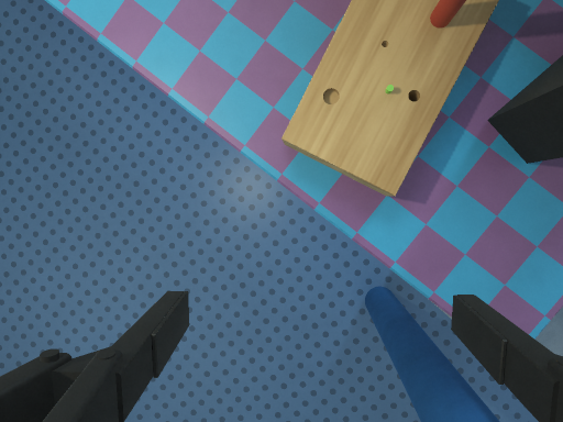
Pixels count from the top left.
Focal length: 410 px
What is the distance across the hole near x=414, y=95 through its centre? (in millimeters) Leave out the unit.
9
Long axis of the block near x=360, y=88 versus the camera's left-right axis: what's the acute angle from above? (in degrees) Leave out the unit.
63
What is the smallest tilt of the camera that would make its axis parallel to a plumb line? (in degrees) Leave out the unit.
5
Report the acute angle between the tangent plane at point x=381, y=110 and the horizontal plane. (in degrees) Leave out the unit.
0
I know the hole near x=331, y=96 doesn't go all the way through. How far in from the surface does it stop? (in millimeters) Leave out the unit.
7
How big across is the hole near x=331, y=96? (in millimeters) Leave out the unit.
13
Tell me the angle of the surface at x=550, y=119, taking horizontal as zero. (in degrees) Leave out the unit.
90
